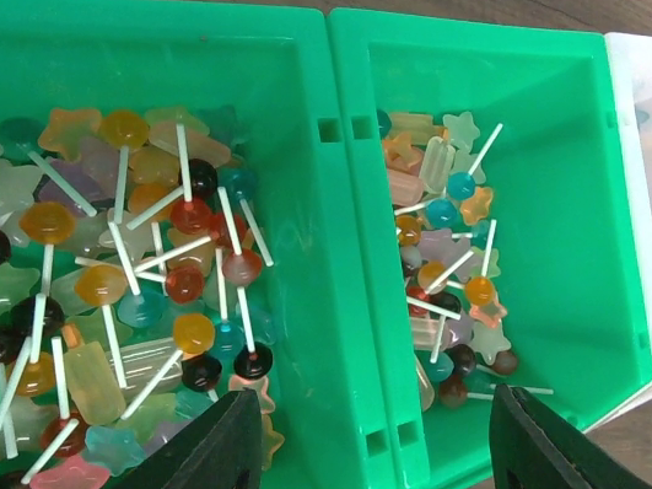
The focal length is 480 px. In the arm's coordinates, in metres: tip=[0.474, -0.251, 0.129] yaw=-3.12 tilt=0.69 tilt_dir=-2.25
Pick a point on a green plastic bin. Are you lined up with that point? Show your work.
Green plastic bin: at (570, 289)
Going straight down, the gripper lands at: (252, 351)
Gap right in the picture ≈ 0.131 m
Gap up in the picture ≈ 0.022 m
Picture right, in the arm's axes = (cos(yaw), sin(yaw)) = (cos(-3.12), sin(-3.12)) = (-1.000, -0.022)
Picture up, in the arm's axes = (-sin(yaw), cos(yaw)) = (0.022, -1.000)
Move = gap right · picture right + gap up · picture up = 0.131 · (-1.000, -0.022) + 0.022 · (0.022, -1.000) = (-0.131, -0.025) m
Goal = tip + move = (0.474, -0.251) + (-0.131, -0.025) = (0.343, -0.276) m
Length of the move = √((-0.131)² + (-0.025)²) = 0.133 m
Lined up (within 0.02 m)? 0.133 ≥ 0.02, so no
